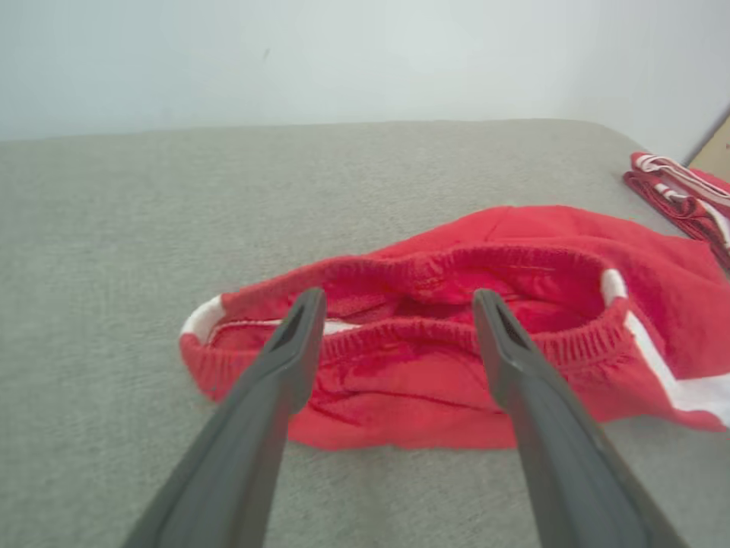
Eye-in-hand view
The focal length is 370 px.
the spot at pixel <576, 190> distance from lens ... 343mm
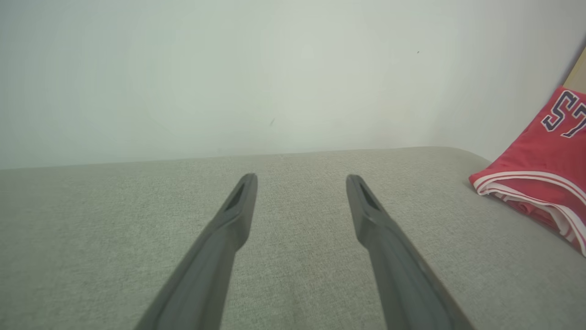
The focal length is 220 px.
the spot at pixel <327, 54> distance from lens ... 498mm
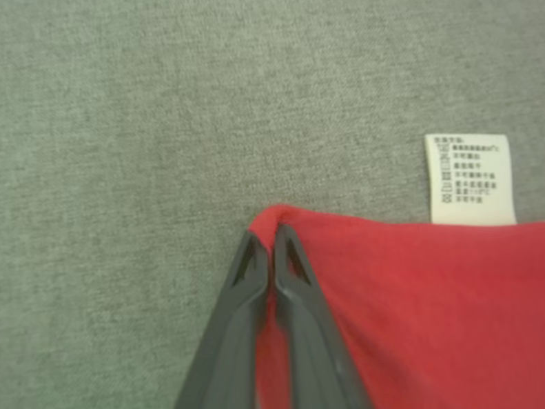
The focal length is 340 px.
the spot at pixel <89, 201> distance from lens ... 82mm
